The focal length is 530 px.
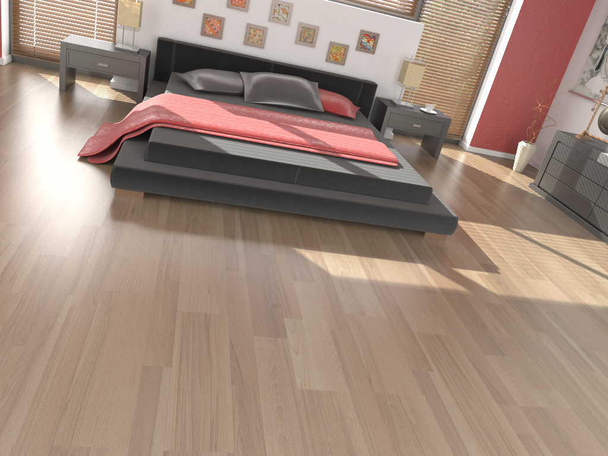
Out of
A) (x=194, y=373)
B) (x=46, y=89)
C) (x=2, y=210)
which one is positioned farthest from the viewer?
(x=46, y=89)

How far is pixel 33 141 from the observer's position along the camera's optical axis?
3.48 m

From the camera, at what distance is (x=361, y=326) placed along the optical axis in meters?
2.42

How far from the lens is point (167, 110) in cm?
355

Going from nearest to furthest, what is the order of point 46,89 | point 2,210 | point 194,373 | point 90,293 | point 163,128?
point 194,373 → point 90,293 → point 2,210 → point 163,128 → point 46,89

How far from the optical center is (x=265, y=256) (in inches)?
110

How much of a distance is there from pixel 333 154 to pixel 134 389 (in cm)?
225

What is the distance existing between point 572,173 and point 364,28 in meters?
2.39

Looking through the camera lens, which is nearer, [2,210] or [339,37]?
[2,210]

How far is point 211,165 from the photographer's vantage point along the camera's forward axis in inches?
126

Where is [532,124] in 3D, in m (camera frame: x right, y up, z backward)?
(2.40, 1.09, -5.52)

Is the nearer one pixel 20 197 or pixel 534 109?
pixel 20 197

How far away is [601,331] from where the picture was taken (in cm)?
290

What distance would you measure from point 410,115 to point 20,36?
3.83 metres

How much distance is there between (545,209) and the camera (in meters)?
4.71

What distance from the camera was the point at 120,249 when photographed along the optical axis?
2.54 meters

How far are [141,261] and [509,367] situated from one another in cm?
177

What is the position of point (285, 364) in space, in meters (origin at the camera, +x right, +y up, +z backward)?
(-0.07, -0.54, -2.07)

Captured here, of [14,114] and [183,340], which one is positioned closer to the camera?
[183,340]

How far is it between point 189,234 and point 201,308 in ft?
2.17

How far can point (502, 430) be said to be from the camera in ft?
6.60

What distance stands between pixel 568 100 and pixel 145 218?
4895mm

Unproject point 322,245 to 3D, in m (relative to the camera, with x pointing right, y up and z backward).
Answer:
(0.11, -0.10, -3.07)
